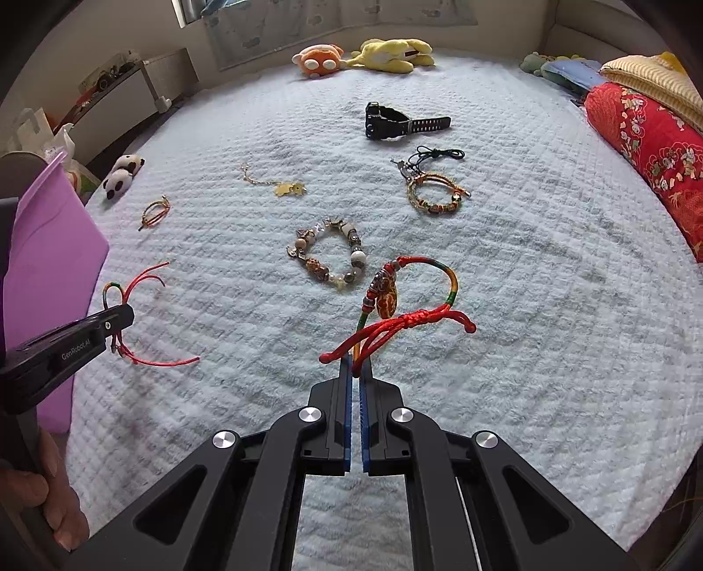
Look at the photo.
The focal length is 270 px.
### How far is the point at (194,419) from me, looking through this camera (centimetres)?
About 16.0 cm.

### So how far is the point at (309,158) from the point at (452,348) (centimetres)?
About 27.5 cm.

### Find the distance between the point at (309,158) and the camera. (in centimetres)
About 30.2 cm.

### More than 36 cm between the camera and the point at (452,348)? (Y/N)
N.

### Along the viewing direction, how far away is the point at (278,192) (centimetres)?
About 27.8 cm.

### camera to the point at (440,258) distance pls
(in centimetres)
About 20.8 cm.

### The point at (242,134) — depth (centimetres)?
About 38.3 cm.

